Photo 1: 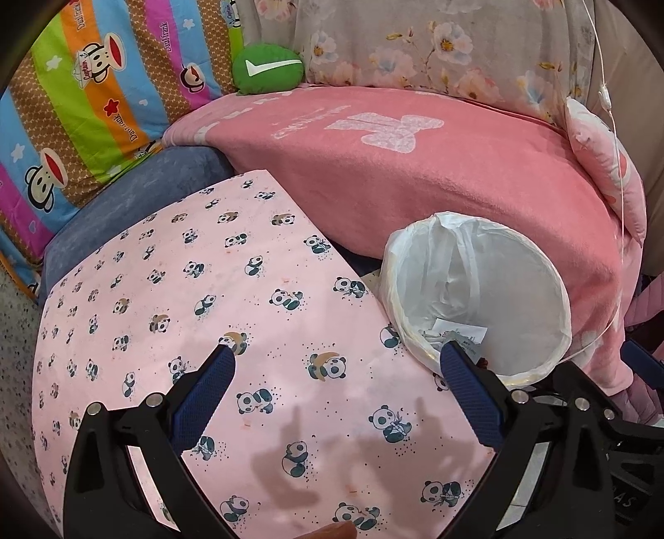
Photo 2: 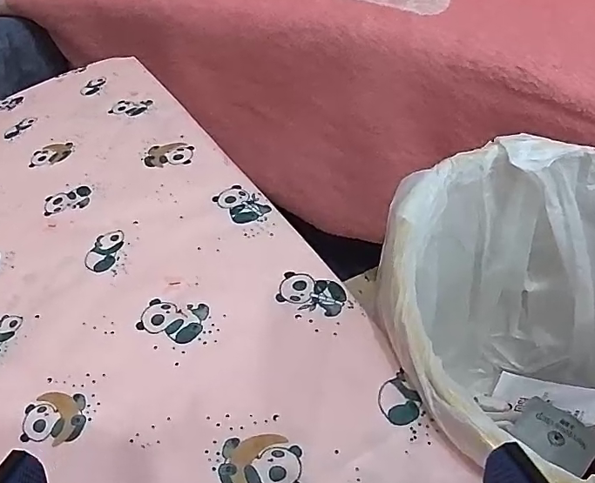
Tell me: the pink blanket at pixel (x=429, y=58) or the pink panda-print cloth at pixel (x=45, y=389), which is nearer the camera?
pink panda-print cloth
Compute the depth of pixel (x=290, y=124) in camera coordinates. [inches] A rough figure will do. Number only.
20
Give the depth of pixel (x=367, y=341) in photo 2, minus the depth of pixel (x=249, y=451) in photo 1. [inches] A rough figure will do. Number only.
3
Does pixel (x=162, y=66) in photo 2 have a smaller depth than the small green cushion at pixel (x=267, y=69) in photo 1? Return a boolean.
True
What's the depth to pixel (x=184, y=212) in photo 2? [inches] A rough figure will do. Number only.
12
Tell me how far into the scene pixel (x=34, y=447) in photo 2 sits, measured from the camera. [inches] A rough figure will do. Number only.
8
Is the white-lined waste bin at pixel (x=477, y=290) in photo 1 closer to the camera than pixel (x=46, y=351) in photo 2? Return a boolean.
False
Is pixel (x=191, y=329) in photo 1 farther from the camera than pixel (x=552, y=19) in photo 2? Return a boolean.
False
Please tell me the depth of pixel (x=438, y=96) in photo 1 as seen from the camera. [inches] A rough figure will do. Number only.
28
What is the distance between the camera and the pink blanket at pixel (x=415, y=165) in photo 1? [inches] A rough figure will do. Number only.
15
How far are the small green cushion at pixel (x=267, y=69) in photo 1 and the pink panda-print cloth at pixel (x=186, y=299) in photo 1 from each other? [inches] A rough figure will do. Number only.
46
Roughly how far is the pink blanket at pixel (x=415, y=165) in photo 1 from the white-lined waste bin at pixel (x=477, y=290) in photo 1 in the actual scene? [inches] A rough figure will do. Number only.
9
